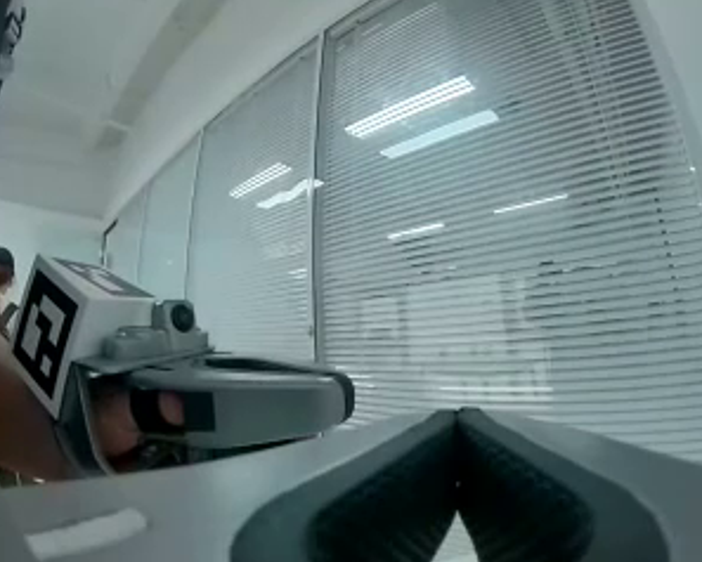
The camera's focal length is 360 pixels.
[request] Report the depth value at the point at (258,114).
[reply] 64.2 in
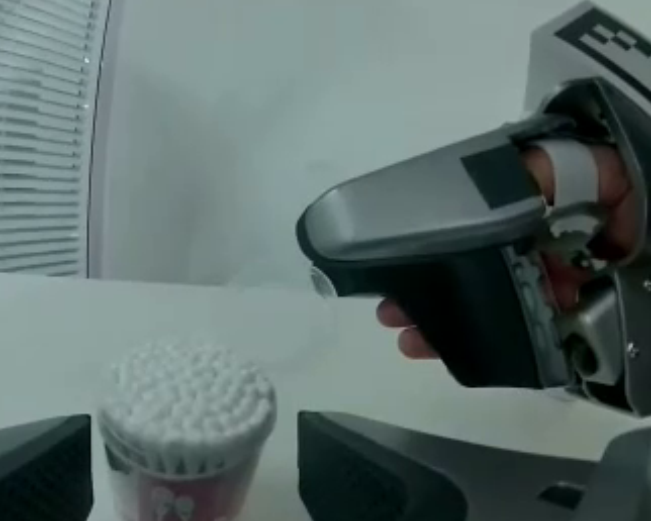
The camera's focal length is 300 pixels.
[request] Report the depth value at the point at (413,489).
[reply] 2.2 in
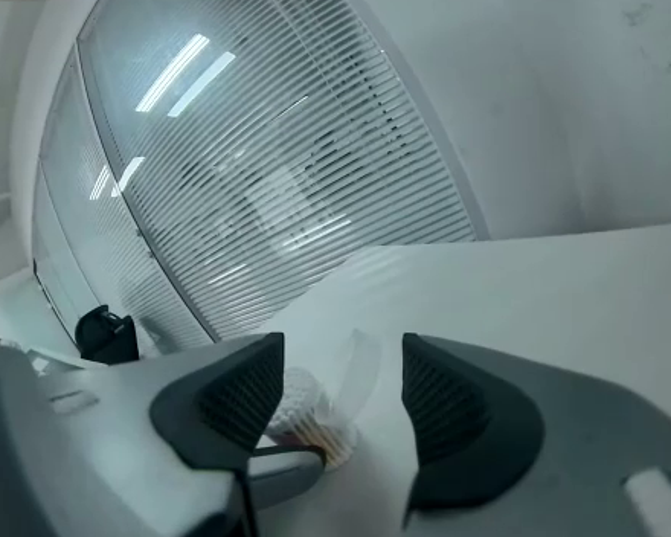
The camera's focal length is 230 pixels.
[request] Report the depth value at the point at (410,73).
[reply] 15.9 in
